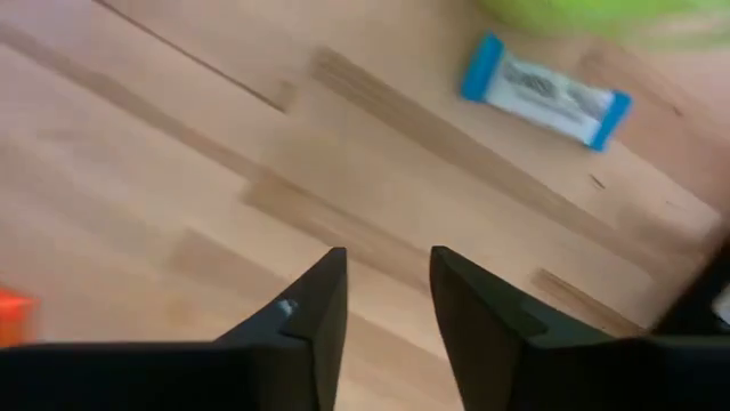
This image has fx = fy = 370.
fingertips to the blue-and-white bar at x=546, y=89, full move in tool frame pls 8.7 cm to the right, 4.4 cm up, 10.9 cm forward
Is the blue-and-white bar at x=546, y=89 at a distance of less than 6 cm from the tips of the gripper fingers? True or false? False
